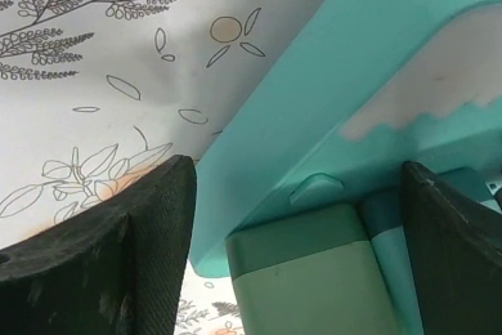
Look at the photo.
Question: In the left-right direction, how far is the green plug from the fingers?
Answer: right: 0.004m

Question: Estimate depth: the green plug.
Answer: 0.133m

